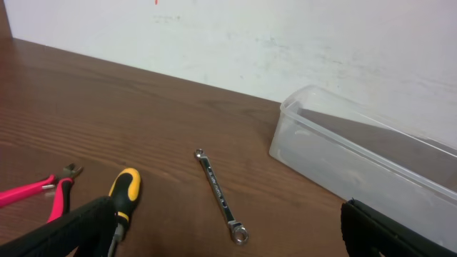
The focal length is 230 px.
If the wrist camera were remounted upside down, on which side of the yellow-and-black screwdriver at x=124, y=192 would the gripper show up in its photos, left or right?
left

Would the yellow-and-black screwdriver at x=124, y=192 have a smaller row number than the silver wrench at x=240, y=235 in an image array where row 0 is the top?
yes

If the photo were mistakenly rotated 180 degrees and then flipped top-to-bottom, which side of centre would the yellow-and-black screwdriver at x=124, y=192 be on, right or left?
right

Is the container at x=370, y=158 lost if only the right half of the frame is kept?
no

